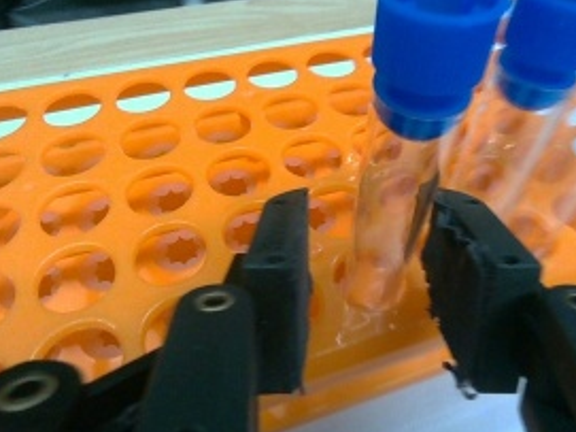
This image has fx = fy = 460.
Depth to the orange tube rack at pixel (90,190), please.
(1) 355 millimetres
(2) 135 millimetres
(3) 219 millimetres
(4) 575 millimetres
(2) 135 millimetres

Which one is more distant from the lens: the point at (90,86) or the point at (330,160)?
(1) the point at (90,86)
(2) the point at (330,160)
(1) the point at (90,86)

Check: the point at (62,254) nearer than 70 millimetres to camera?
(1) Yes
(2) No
(2) No

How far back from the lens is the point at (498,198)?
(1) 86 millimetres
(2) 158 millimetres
(1) 86 millimetres

